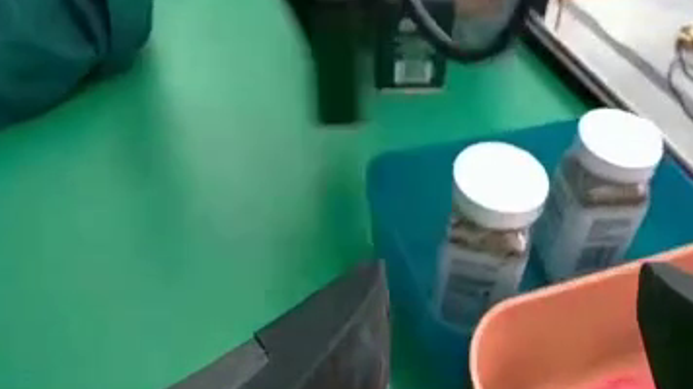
Subtracting the depth of the point at [549, 356] from that of the point at [257, 224] gives 11.4 cm.
Subtracting the depth of the orange bin @ [579, 333] from that of the point at [341, 16] gives 6.4 cm.
Subtracting the depth of the point at [684, 339] from that of the point at [419, 302] gives 22.2 cm.
Seen from the camera, the point at [538, 372] lies at a depth of 30.5 cm.
The camera is separated from the point at [627, 142] by 30.4 cm.
